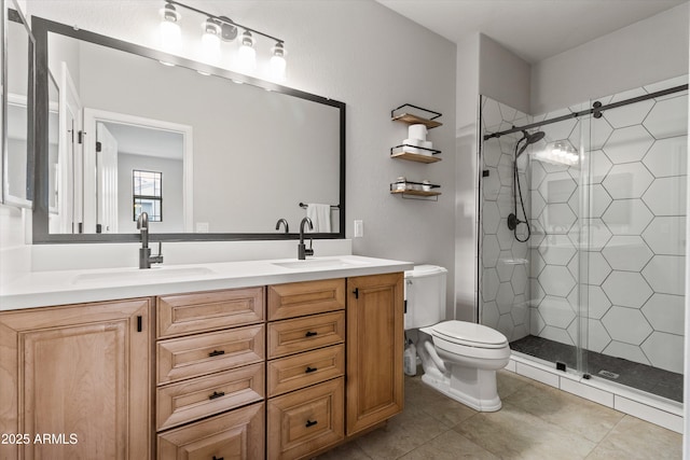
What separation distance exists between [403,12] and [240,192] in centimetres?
186

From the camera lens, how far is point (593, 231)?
2480 mm

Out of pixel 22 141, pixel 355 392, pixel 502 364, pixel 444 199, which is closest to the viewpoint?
pixel 22 141

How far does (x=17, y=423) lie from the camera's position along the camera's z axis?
89cm

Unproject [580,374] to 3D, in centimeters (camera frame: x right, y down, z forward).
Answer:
(158, 97, 225)

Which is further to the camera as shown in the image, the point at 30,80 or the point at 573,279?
the point at 573,279

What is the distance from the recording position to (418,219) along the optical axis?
2617 mm

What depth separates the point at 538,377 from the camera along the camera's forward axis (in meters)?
2.38

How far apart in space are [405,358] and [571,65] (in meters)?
2.96

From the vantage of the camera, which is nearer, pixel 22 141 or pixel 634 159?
pixel 22 141

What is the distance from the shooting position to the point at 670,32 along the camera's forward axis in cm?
247

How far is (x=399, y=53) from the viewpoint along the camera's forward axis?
8.23 feet

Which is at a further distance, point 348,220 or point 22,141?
point 348,220

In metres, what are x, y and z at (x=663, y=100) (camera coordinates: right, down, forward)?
(2.14, -0.87, 2.24)

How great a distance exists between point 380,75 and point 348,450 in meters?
2.32

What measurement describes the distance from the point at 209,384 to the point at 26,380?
490 mm

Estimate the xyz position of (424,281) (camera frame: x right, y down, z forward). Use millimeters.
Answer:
(539, 352, 2273)

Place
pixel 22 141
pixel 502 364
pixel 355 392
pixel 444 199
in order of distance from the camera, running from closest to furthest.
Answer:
pixel 22 141
pixel 355 392
pixel 502 364
pixel 444 199

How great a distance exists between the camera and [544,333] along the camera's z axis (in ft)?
8.98

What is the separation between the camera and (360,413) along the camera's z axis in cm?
157

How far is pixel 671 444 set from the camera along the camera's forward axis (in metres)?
1.69

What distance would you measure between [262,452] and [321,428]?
275 mm

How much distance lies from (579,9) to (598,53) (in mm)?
610
